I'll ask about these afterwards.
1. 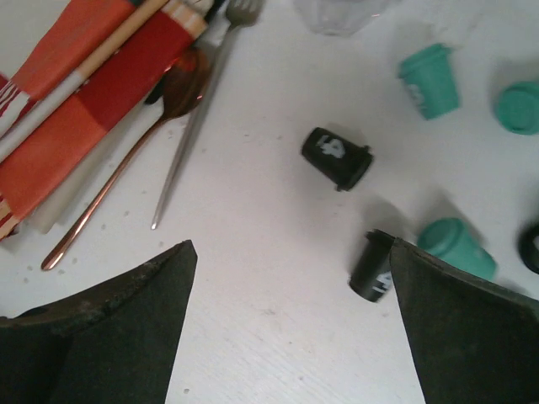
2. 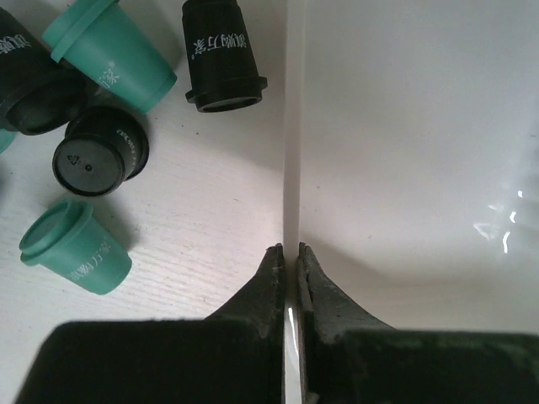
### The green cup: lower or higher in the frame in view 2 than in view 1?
lower

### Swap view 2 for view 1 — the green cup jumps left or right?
right

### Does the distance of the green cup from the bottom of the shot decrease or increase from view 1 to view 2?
decrease

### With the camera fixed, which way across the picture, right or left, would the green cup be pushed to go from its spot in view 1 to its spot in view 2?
left

